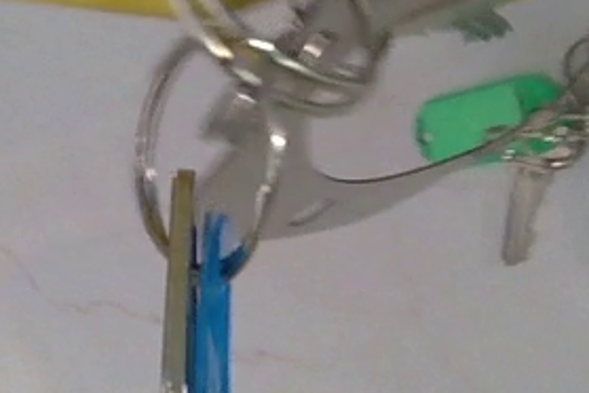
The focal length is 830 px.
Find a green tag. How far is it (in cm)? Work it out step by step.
Location: (459, 121)
Endpoints: (416, 137), (560, 89)
Size in the image = √((560 − 416)² + (137 − 89)²) = 152 px
Actual size ≈ 4.4 cm
Distance from the camera = focal length × actual size / size in the image = 830 × 4.4 / 152 = 24.0 cm
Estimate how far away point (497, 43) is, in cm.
23.0
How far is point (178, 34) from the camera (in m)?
0.316
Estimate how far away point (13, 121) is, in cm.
41.4
